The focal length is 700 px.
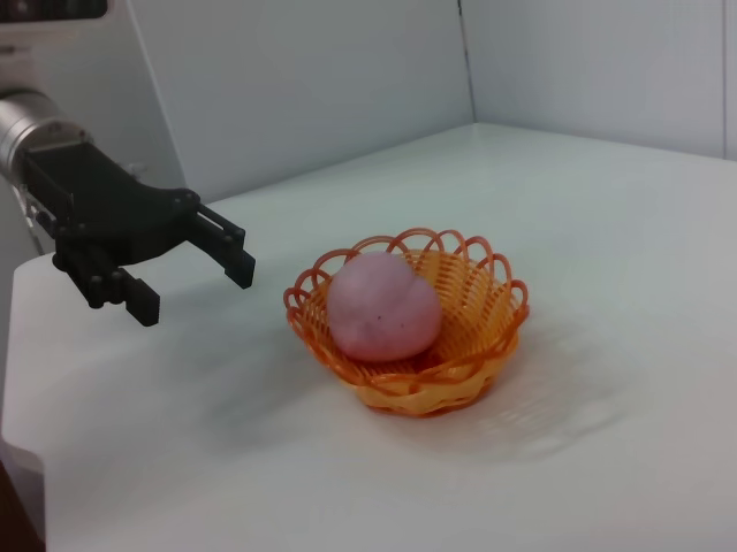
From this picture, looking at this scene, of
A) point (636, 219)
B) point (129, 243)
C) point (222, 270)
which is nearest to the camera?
point (129, 243)

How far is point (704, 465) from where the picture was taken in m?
0.273

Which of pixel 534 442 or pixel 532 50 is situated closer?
pixel 534 442

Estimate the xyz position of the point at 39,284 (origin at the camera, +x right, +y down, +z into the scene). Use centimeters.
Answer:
(-31.9, 0.7, 66.8)

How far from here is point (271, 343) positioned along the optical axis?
1.482ft

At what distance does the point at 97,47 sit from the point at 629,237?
72.9cm

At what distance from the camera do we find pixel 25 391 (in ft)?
1.511

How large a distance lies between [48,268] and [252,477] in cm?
48.6

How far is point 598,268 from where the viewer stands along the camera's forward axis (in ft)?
1.482

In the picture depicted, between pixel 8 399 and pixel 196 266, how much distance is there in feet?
0.680

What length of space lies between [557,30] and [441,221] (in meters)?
0.288

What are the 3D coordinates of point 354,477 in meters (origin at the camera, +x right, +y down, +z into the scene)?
(-0.010, 0.089, 0.310)

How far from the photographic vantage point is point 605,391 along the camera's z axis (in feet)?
1.083

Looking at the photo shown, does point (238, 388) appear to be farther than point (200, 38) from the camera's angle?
No

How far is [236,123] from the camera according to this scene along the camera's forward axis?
0.828 metres

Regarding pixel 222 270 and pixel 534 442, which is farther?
pixel 222 270

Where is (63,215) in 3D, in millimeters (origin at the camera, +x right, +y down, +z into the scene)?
(-168, -33, 378)

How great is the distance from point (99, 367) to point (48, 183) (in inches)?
5.46

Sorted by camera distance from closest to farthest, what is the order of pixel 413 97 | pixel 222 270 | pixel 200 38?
1. pixel 222 270
2. pixel 200 38
3. pixel 413 97

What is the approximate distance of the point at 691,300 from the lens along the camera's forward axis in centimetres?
39.0

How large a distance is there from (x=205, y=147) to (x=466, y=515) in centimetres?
64.5

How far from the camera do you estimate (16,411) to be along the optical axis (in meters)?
0.438

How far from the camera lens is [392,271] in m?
0.371
